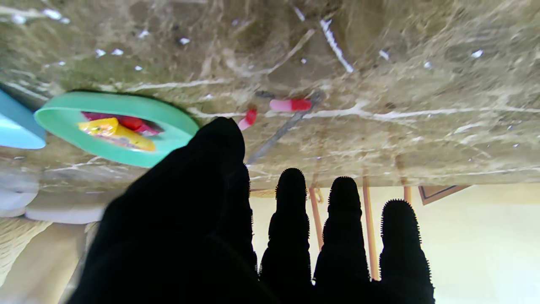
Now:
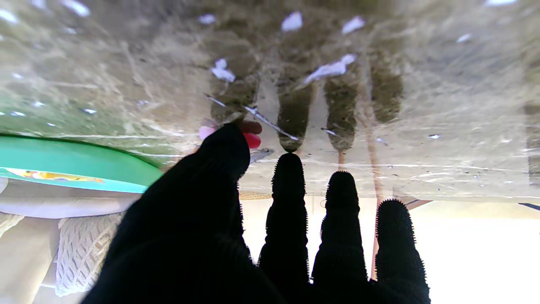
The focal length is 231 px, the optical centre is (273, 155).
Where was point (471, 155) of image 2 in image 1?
[508, 84]
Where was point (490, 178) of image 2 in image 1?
[524, 131]
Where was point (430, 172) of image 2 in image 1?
[467, 122]
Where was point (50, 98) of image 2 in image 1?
[159, 23]
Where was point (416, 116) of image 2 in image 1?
[464, 22]
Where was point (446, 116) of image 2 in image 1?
[490, 20]
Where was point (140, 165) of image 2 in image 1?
[195, 126]
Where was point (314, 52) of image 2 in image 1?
out of view
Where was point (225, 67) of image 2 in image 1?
out of view
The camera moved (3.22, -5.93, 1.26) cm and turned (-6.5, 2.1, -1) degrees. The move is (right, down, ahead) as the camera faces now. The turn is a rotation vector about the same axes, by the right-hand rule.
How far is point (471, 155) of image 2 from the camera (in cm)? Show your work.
Same point in image 1: (508, 84)
Lens distortion: too large to triangulate
Depth by eye ≈ 13.2 cm
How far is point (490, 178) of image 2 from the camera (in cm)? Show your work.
Same point in image 1: (524, 131)
Lens distortion: too large to triangulate
Depth by eye ≈ 18.7 cm
